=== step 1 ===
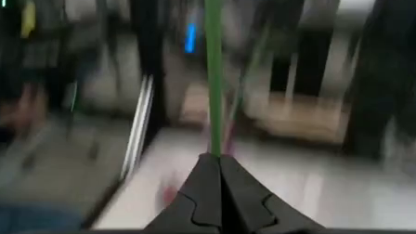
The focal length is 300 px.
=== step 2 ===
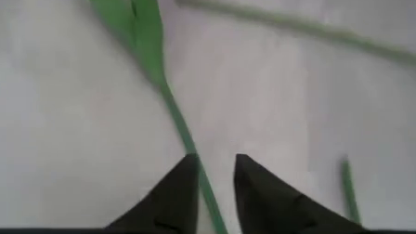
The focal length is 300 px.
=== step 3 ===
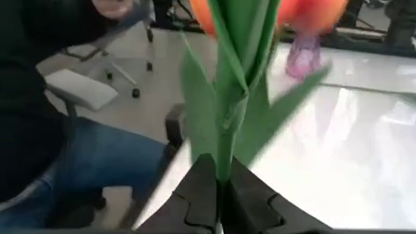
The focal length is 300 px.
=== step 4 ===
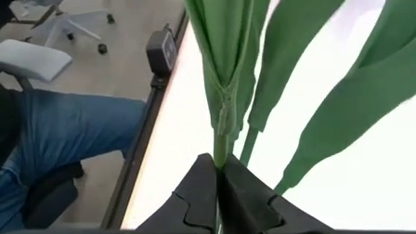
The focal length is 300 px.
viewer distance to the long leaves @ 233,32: 0.088 meters
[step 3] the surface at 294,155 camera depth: 0.475 meters
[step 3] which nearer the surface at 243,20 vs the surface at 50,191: the surface at 243,20
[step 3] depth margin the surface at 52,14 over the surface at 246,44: 0.502 meters
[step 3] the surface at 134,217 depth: 0.385 meters
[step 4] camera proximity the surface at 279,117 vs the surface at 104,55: the surface at 279,117
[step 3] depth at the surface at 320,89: 0.625 meters
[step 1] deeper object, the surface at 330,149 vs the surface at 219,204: the surface at 330,149
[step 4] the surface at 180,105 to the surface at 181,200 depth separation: 0.347 meters
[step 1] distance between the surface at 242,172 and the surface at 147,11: 0.421 meters
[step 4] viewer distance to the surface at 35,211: 0.533 meters
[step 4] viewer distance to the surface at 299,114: 0.377 meters
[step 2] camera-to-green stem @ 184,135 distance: 0.153 meters
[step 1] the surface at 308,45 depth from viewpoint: 0.805 meters
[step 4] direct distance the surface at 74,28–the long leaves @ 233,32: 2.378 meters
